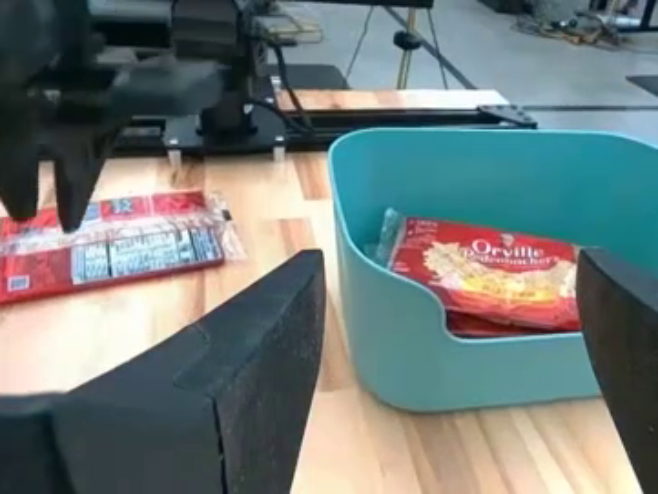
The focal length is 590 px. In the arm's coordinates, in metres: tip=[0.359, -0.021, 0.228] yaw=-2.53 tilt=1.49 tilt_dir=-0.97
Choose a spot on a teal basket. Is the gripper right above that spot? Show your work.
Teal basket: at (507, 372)
Spot straight below the gripper: below the image
Offset right in the image ≈ 0.074 m
Offset up in the image ≈ 0.173 m
Image right, in the arm's axes = (cos(yaw), sin(yaw)) = (cos(-2.53), sin(-2.53)) = (-0.819, -0.574)
Image up, in the arm's axes = (-sin(yaw), cos(yaw)) = (0.574, -0.819)
Move = offset right * image right + offset up * image up = 0.074 * (-0.819, -0.574) + 0.173 * (0.574, -0.819) = (0.039, -0.184) m
Target = tip + move = (0.359, -0.021) + (0.039, -0.184) = (0.398, -0.205) m
Length of the move = sqrt(0.039^2 + (-0.184)^2) = 0.188 m
Lined up (within 0.02 m)? 0.188 >= 0.02, so no
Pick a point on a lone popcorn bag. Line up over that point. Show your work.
Lone popcorn bag: at (106, 248)
Spot straight below the gripper: below the image
Offset right in the image ≈ -0.221 m
Offset up in the image ≈ 0.300 m
Image right, in the arm's axes = (cos(yaw), sin(yaw)) = (cos(-2.53), sin(-2.53)) = (-0.819, -0.574)
Image up, in the arm's axes = (-sin(yaw), cos(yaw)) = (0.574, -0.819)
Move = offset right * image right + offset up * image up = -0.221 * (-0.819, -0.574) + 0.300 * (0.574, -0.819) = (0.353, -0.119) m
Target = tip + move = (0.359, -0.021) + (0.353, -0.119) = (0.712, -0.140) m
Length of the move = sqrt(0.353^2 + (-0.119)^2) = 0.373 m
Lined up already (within 0.02 m)? 0.373 >= 0.02, so no
